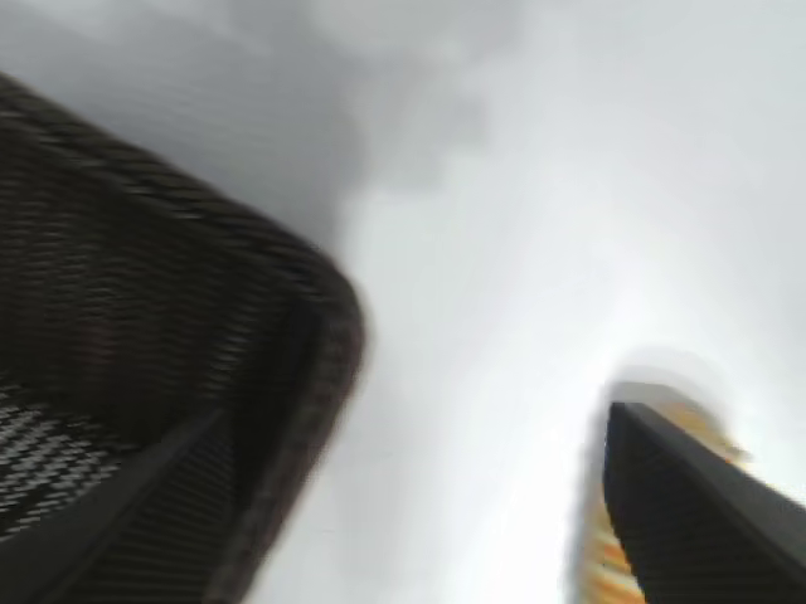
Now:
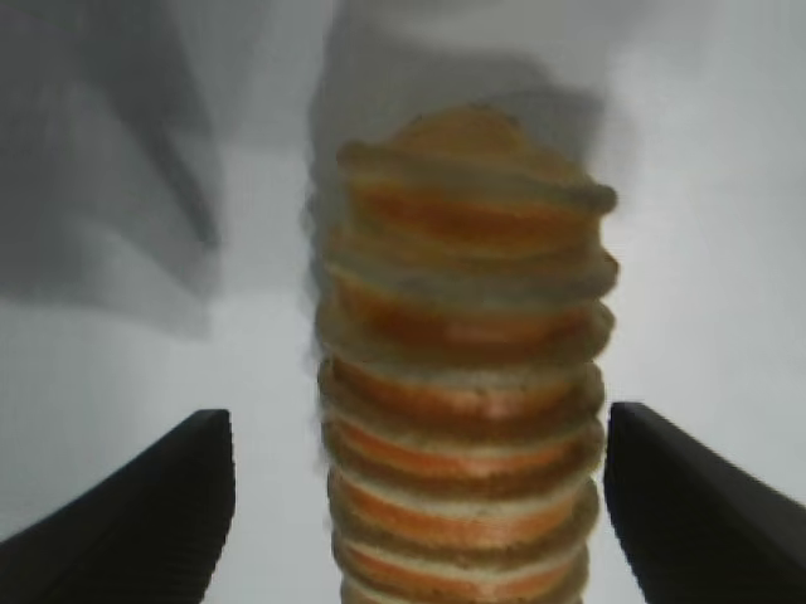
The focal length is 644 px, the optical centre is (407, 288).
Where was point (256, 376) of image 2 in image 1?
[398, 497]
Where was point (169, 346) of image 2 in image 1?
[362, 479]
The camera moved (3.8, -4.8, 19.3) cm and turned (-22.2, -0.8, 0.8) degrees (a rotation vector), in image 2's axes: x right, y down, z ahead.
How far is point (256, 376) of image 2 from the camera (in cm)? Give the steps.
Match in image 1: (398, 497)
Lens distortion: small
With the camera's turn undone = (398, 497) rotated by (22.2, 0.8, -0.8) degrees = (408, 241)
Parallax in x = 408 - 256 = 152 px
Pixels from centre = 408 - 407 = 1 px
Depth = (focal length × move right - pixels from centre × move ahead) / parallax = (644 × 3.8 - 1 × 19.3) / 152 = (2447.2 - 19.3) / 152 = 2427.9 / 152 = 16.0 cm
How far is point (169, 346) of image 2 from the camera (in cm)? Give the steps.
Match in image 1: (362, 479)
Lens distortion: small
With the camera's turn undone = (362, 479) rotated by (22.2, 0.8, -0.8) degrees = (373, 224)
Parallax in x = 373 - 169 = 204 px
Pixels from centre = 373 - 407 = -34 px
Depth = (focal length × move right - pixels from centre × move ahead) / parallax = (644 × 3.8 - (-34) × 19.3) / 204 = (2447.2 - (-656.2)) / 204 = 3103.4 / 204 = 15.2 cm
